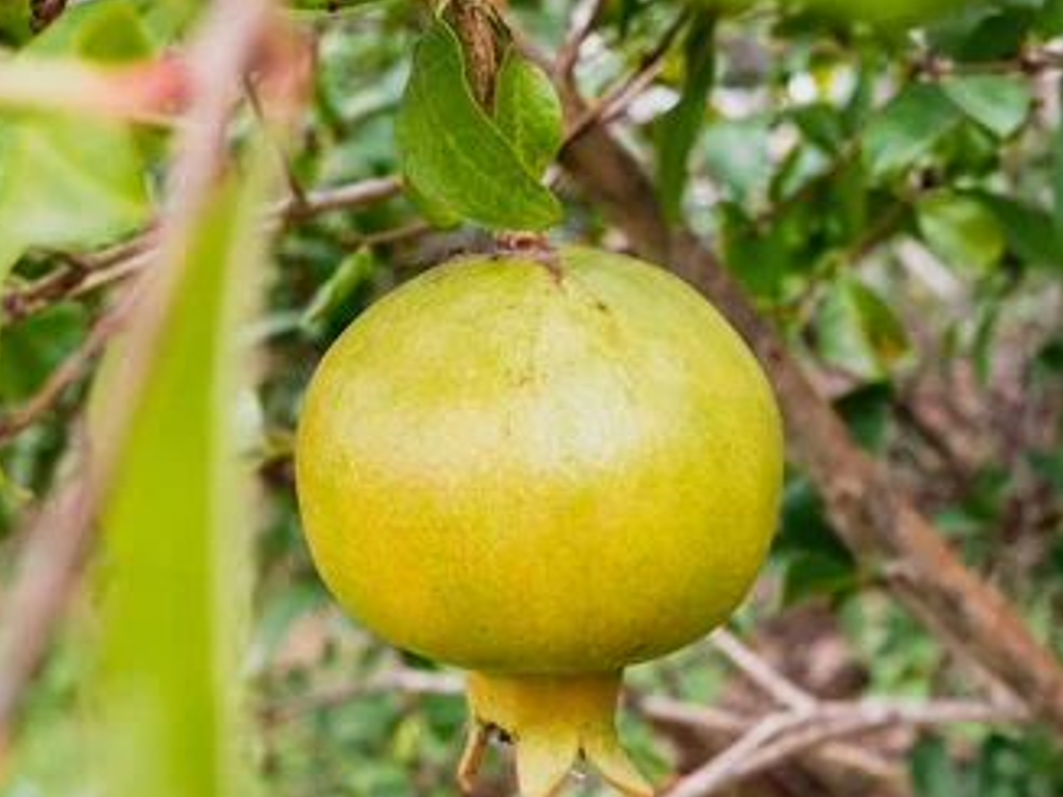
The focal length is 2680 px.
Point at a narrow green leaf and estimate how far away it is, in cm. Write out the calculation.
Location: (472, 141)
Edges: (417, 43), (518, 226)
Apparent size = sqrt((518 - 417)**2 + (226 - 43)**2) = 209 px
True size ~ 3.4 cm
Distance = focal length * true size / apparent size = 2680 * 3.4 / 209 = 43.6 cm
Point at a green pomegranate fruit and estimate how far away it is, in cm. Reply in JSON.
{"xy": [544, 489], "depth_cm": 44.5}
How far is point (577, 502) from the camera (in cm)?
44.7
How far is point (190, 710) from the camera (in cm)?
28.0
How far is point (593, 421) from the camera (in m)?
0.449
